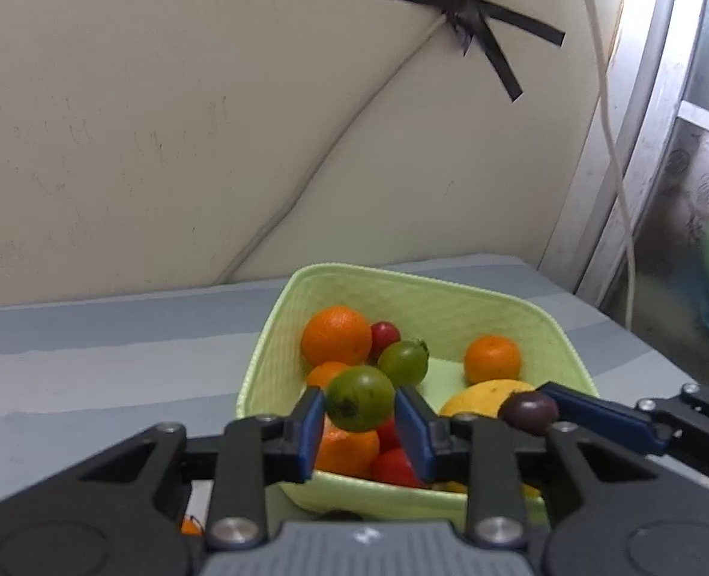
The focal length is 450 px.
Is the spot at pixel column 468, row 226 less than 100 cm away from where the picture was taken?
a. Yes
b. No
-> a
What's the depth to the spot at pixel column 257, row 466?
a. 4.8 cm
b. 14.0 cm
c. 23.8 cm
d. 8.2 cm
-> d
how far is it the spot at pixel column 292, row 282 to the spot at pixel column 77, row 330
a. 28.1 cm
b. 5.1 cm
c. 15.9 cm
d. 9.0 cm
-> c
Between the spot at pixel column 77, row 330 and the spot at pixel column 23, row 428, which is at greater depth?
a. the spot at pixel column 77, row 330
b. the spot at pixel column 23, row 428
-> a
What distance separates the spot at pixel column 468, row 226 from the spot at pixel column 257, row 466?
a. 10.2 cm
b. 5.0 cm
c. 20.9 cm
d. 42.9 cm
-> d
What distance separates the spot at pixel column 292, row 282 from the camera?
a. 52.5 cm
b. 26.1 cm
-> b
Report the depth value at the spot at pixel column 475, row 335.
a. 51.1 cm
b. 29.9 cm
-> b
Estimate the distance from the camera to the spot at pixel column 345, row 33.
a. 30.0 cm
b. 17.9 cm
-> a
